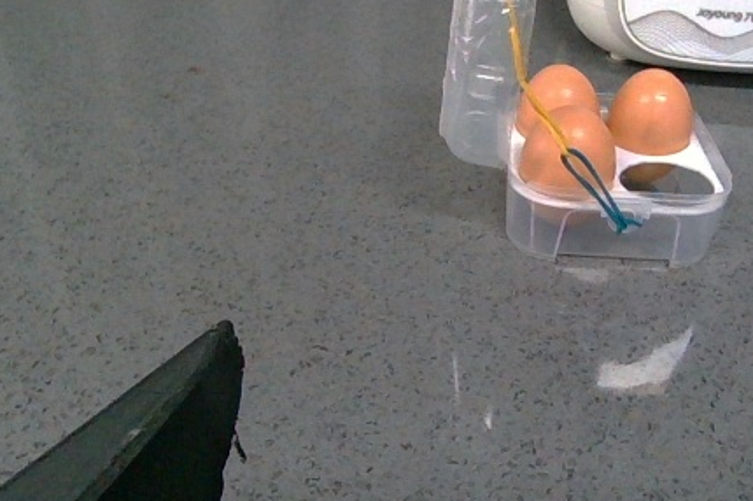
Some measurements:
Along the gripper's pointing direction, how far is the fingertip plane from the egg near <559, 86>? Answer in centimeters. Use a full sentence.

The gripper's remaining advance to be level with the egg near <559, 86> is 23.3 centimeters.

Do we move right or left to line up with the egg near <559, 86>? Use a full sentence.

To bring the tool in line with the egg near <559, 86>, nudge it right.

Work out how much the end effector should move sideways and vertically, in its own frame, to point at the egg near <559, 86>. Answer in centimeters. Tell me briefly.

Move the gripper 3.6 centimeters right and 4.8 centimeters down.

